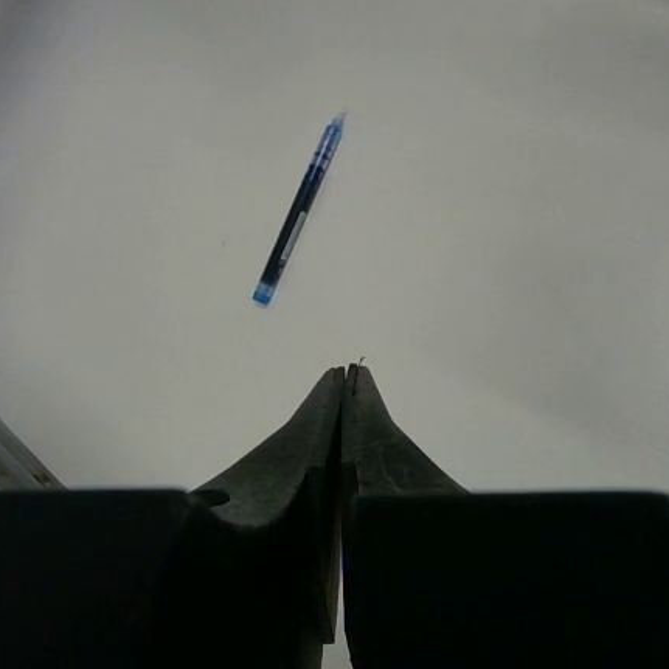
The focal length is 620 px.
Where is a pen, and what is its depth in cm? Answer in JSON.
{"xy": [289, 235], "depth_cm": 35.7}
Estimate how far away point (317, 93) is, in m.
0.372
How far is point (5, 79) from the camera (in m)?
0.548
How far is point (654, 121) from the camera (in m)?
0.276
